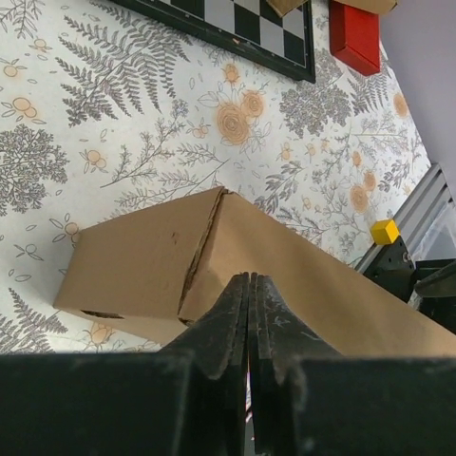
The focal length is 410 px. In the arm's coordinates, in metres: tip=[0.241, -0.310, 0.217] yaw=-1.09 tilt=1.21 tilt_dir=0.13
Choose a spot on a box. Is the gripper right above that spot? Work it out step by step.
Box: at (159, 258)
Going straight down, the gripper lands at: (73, 299)
Error right in the picture ≈ -0.009 m, ignoring height (the point only appears right of the landing spot because of the viewpoint)
Error up in the picture ≈ 0.014 m
Picture right, in the arm's axes = (cos(yaw), sin(yaw)) = (cos(-1.09), sin(-1.09)) = (0.462, -0.887)
Picture up, in the arm's axes = (-sin(yaw), cos(yaw)) = (0.887, 0.462)
Move = error right × picture right + error up × picture up = -0.009 × (0.462, -0.887) + 0.014 × (0.887, 0.462) = (0.008, 0.014) m
Target = tip + move = (0.241, -0.310) + (0.008, 0.014) = (0.249, -0.296) m
Length of the move = √(0.008² + 0.014²) = 0.016 m
Lined up (within 0.02 m)? 0.016 < 0.02, so yes
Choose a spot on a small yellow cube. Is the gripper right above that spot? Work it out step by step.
Small yellow cube: at (385, 233)
Going straight down, the gripper lands at: (73, 299)
Error right in the picture ≈ 0.387 m
Error up in the picture ≈ 0.097 m
Picture right, in the arm's axes = (cos(yaw), sin(yaw)) = (cos(-1.09), sin(-1.09)) = (0.462, -0.887)
Picture up, in the arm's axes = (-sin(yaw), cos(yaw)) = (0.887, 0.462)
Move = error right × picture right + error up × picture up = 0.387 × (0.462, -0.887) + 0.097 × (0.887, 0.462) = (0.265, -0.298) m
Target = tip + move = (0.241, -0.310) + (0.265, -0.298) = (0.506, -0.608) m
Length of the move = √(0.265² + (-0.298)²) = 0.399 m
Lined up (within 0.02 m)? 0.399 ≥ 0.02, so no
